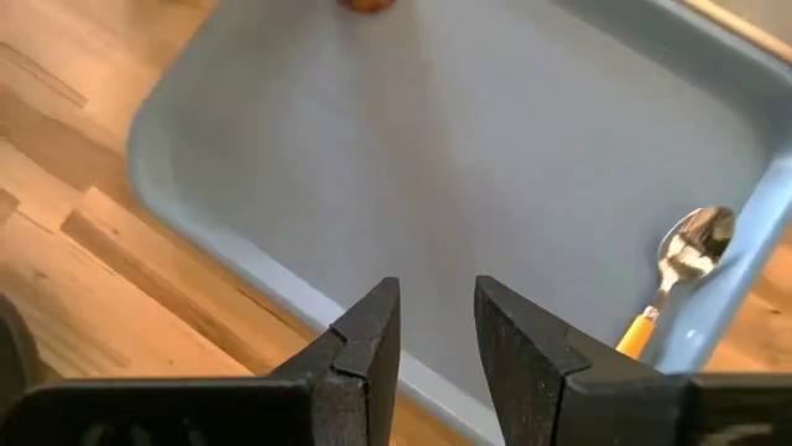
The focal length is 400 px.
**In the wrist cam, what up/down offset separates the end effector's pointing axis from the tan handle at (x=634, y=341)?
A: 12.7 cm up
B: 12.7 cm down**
B

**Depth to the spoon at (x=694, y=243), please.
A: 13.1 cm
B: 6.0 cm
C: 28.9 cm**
C

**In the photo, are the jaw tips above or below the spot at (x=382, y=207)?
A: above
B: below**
B

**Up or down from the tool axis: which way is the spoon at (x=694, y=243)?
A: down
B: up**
A

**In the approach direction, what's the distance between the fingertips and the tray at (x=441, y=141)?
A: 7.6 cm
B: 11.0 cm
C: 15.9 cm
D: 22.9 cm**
D

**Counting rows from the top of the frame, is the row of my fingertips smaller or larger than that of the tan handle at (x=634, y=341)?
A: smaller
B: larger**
A

